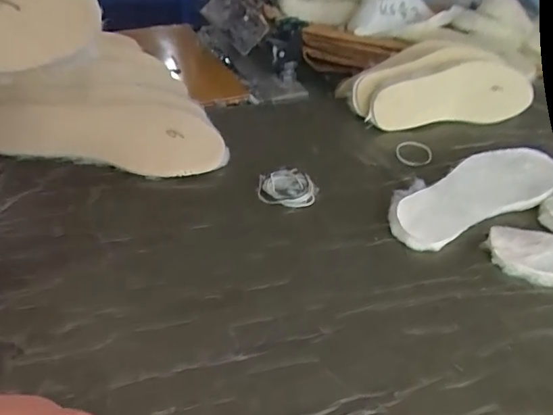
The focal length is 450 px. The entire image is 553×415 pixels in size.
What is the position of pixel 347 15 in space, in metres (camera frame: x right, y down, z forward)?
(0.141, -0.381, 0.889)

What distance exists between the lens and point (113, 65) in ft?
2.020

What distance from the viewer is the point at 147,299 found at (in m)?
0.396

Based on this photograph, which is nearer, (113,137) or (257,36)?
(113,137)

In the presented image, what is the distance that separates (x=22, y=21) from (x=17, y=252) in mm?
214

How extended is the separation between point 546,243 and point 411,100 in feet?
0.868

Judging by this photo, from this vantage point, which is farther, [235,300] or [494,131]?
[494,131]

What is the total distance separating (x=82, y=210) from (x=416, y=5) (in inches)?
31.04

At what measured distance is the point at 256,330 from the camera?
38.2 cm

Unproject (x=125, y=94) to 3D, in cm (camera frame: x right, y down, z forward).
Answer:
(-18.8, -14.1, 55.9)

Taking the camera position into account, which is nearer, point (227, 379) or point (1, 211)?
point (227, 379)

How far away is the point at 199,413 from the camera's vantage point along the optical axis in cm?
32.5

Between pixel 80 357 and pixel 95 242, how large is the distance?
0.123 m

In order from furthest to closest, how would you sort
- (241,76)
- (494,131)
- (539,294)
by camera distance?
(241,76) > (494,131) > (539,294)

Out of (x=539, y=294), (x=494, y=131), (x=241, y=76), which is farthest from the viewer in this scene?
(x=241, y=76)

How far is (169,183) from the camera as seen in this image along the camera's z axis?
1.703 feet

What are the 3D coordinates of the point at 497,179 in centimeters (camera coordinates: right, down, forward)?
(26.7, -3.4, 54.3)

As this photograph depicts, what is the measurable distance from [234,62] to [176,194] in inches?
13.01

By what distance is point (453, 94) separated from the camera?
0.654 meters

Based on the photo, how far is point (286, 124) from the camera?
0.619 metres

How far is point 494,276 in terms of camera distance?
45.0 cm

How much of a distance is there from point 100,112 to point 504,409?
1.704ft

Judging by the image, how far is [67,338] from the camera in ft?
1.193
